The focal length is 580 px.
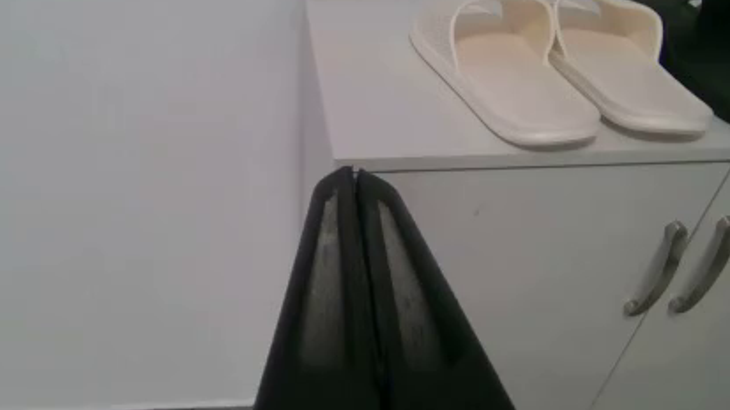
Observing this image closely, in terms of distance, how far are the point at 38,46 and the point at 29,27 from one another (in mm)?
17

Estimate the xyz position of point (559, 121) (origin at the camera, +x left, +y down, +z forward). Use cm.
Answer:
(-10.0, -4.4, 31.2)

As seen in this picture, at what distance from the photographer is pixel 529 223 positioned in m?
0.341

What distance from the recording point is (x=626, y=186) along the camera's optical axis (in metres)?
0.338

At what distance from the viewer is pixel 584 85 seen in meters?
0.354

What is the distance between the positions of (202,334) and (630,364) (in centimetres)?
48.3

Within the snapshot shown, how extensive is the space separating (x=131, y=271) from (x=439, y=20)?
43.4cm

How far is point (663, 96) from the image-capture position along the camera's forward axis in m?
0.343

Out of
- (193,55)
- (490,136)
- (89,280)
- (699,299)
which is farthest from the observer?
(89,280)

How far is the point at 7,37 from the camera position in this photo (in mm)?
454

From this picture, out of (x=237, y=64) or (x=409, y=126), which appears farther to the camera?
(x=237, y=64)

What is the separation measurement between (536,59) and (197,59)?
0.287 metres

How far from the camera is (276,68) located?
0.513 meters

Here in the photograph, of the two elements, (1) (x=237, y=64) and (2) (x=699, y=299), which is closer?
(2) (x=699, y=299)

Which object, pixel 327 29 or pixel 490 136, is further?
pixel 327 29

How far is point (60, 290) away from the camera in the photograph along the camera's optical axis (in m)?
0.626

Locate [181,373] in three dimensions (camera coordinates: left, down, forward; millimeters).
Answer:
(251, 229, 751)

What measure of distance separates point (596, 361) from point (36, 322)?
60.5 cm

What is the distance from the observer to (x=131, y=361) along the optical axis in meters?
0.720

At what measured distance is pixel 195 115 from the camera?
528 millimetres

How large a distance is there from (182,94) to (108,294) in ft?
0.908

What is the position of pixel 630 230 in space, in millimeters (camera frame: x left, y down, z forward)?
(-158, 16, 361)

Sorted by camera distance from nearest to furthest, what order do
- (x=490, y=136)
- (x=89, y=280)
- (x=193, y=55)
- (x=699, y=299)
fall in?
(x=490, y=136) → (x=699, y=299) → (x=193, y=55) → (x=89, y=280)
